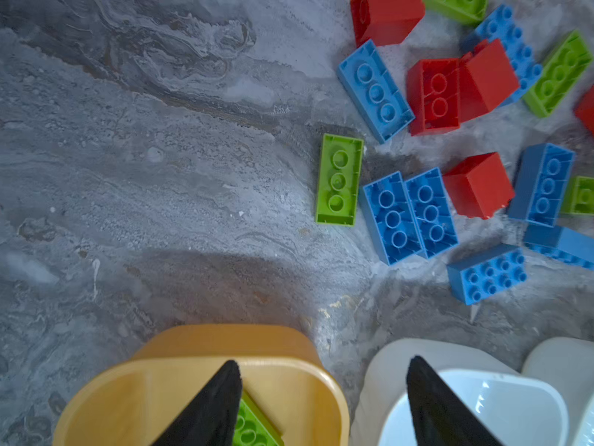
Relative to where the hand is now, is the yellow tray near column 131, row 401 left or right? To reach the yellow tray near column 131, row 401, the hand has to go left.
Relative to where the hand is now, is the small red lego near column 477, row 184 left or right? To reach the small red lego near column 477, row 184, the hand has to go right.
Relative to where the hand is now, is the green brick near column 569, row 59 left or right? To reach the green brick near column 569, row 59, the hand has to go right.
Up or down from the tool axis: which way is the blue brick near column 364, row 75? To aim directly at the blue brick near column 364, row 75, the end effector must shift, in its own frame, up.
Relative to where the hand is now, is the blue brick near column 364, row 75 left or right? To reach the blue brick near column 364, row 75, the hand has to go right.
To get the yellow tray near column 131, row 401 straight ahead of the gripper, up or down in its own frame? In the gripper frame, pointing straight at the yellow tray near column 131, row 401 requires the gripper to move down.
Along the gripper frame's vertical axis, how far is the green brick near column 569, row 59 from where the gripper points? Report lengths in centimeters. The up/down move of the end effector in its own frame that lines it up with the green brick near column 569, row 59 is 11.5 cm up.
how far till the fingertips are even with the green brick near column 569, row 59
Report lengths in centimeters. The gripper's remaining advance to be level with the green brick near column 569, row 59 is 19.8 cm.
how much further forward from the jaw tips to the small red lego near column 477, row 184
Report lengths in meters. The forward distance from the fingertips along the gripper's axis to the small red lego near column 477, row 184 is 0.128 m.
